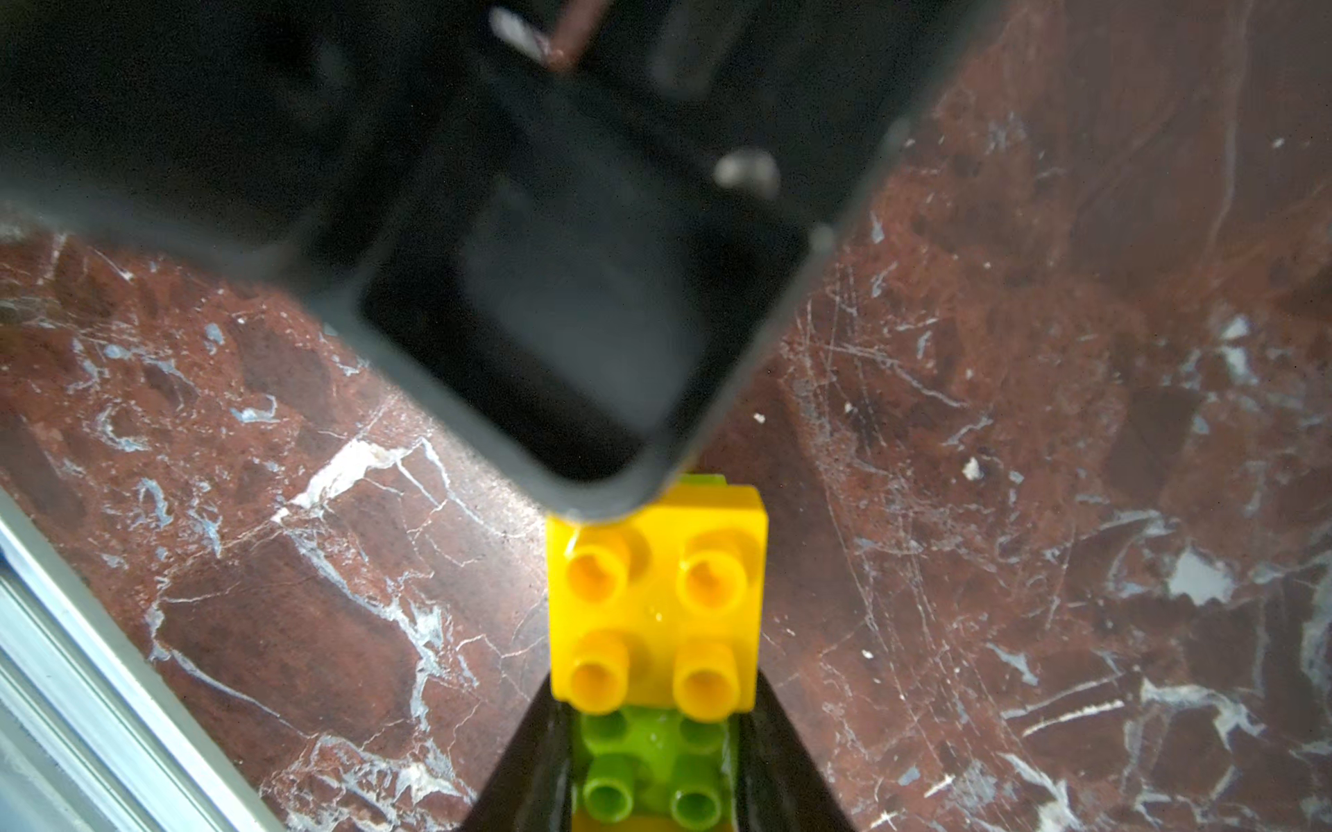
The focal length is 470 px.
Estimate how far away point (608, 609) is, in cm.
7.5
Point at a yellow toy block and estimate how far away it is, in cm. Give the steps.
Position in the image: (654, 579)
Opposite edges: (549, 589), (761, 605)
Span in pixels = √((761 − 549)² + (605 − 589)²) = 213 px
Physical span ≈ 3.4 cm
Depth = focal length × physical span ÷ span in pixels = 470 × 3.4 ÷ 213 = 7.5 cm
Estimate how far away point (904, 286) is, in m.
0.129
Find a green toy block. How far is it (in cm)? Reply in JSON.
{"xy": [654, 764], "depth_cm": 8.2}
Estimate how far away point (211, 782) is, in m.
0.187
